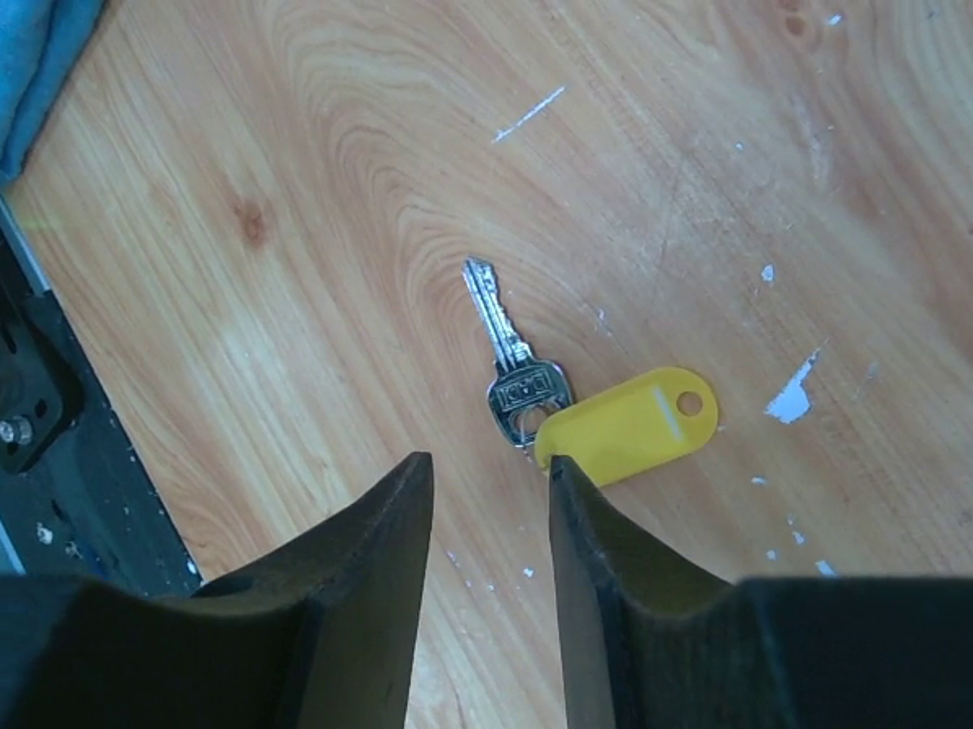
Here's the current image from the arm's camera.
Q1. Should the operator aim the camera further left or right to push the yellow key at pixel (x=646, y=423) out of the frame sooner?
A1. left

Q2. A hand reaching in from which edge of the photo is less likely to knock the cloth at pixel (x=44, y=33), left or right?
A2. right

